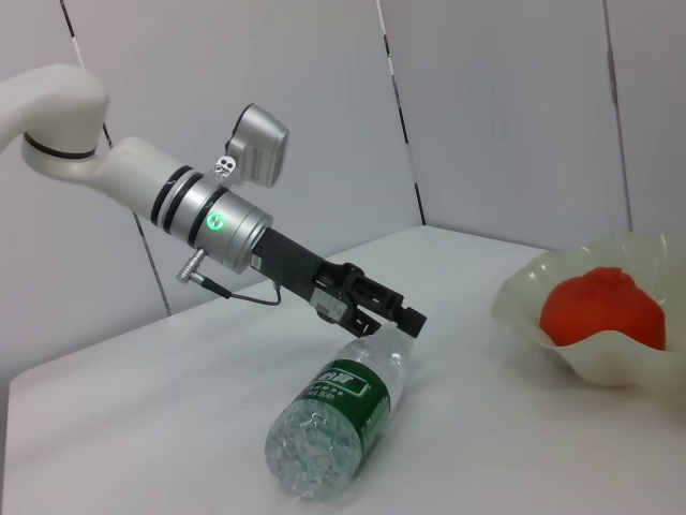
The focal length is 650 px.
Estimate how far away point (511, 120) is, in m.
0.743
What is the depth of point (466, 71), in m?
0.785
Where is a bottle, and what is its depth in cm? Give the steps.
Position in the image: (319, 439)
Opposite edges: (306, 387), (379, 431)
Span in pixels = √((379 - 306)² + (431 - 387)²) = 85 px
True span ≈ 5.8 cm
Depth = focal length × true span / span in pixels = 650 × 5.8 / 85 = 44.4 cm
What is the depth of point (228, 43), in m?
0.834
